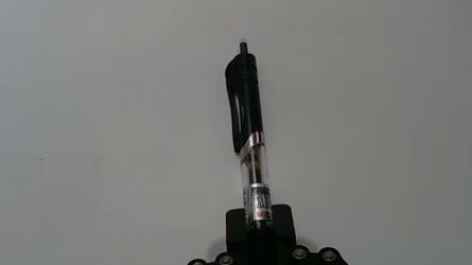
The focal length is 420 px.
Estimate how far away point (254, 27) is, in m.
0.226
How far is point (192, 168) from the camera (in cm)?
18.9
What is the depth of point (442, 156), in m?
0.189
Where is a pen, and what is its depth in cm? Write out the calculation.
Location: (242, 70)
Endpoints: (232, 137), (263, 134)
Apparent span = sqrt((263 - 232)**2 + (137 - 134)**2) = 31 px
Actual span ~ 1.4 cm
Depth = focal length * actual span / apparent span = 420 * 1.4 / 31 = 19.0 cm
